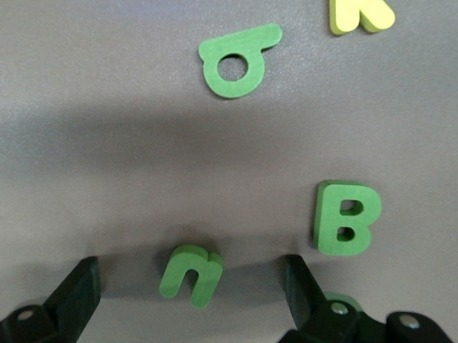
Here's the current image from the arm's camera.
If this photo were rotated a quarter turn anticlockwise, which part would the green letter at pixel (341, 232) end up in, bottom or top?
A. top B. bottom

A. top

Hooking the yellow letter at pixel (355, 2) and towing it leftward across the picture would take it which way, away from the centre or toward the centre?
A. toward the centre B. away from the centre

A. toward the centre

